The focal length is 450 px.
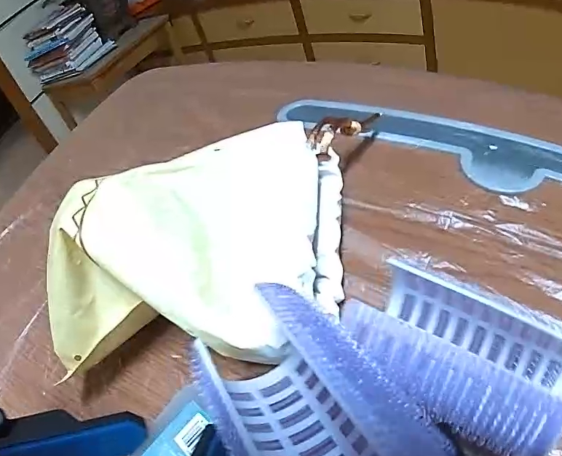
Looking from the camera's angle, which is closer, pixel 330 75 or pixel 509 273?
pixel 509 273

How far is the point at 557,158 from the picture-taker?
0.654ft

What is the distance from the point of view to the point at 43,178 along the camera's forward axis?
13.45 inches

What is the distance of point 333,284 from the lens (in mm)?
172

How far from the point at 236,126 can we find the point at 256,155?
0.110m

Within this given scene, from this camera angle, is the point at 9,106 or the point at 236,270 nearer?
the point at 236,270

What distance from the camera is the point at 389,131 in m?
0.242

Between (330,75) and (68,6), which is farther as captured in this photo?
(68,6)

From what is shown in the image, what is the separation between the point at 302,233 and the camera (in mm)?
165

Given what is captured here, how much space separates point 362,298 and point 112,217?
101mm

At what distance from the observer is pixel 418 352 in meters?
0.122

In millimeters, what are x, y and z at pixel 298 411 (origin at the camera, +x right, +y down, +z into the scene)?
(4, 47, 109)

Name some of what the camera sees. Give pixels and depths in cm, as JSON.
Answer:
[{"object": "long grey flat strip", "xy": [512, 161], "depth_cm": 20.5}]

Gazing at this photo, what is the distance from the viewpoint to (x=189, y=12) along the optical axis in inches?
67.61

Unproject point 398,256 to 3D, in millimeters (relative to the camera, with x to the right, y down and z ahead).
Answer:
(49, 11, 182)

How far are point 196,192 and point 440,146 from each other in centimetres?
12.8

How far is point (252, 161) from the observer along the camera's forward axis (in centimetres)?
18.4

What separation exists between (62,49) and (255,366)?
171.0 centimetres
